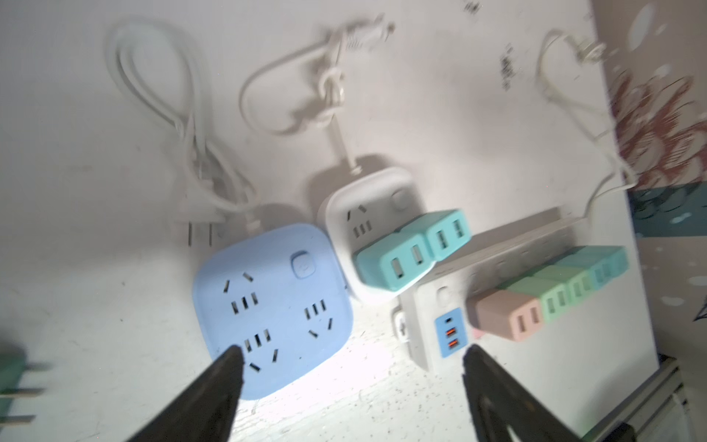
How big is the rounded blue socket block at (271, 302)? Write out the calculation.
Real span ≈ 9.8 cm
Opposite edges: (246, 239), (301, 376)
Apparent span = √((301 - 246)² + (376 - 239)²) = 148 px
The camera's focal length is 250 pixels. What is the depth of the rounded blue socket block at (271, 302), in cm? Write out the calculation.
Depth = focal length × real span / apparent span = 250 × 9.8 / 148 = 16.6 cm
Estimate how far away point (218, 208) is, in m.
0.178
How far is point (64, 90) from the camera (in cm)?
16.2
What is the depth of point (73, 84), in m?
0.164
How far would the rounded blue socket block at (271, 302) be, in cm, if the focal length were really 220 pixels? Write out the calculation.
Depth = focal length × real span / apparent span = 220 × 9.8 / 148 = 14.6 cm
